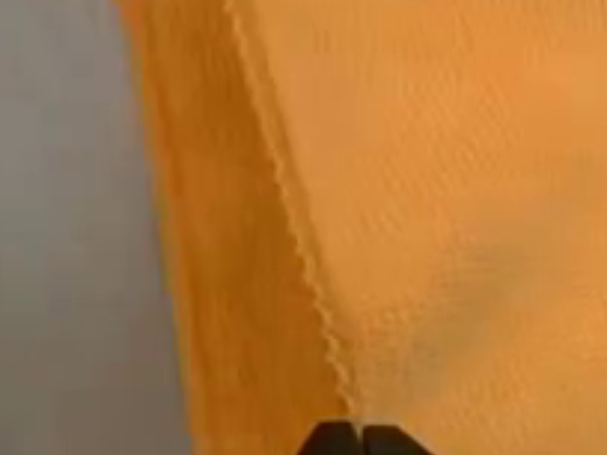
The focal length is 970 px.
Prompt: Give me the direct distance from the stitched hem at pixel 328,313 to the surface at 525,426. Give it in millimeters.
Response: About 36 mm

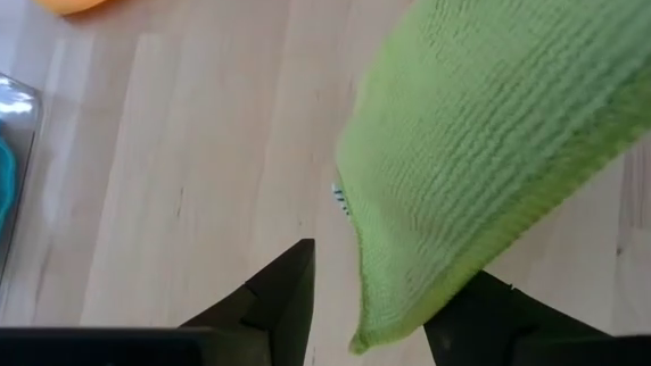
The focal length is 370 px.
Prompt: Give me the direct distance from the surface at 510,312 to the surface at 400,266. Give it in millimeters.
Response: About 34 mm

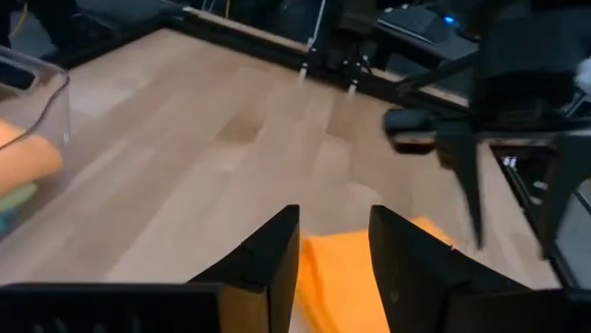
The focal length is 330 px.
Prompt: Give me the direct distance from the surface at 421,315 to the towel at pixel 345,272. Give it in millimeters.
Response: About 251 mm

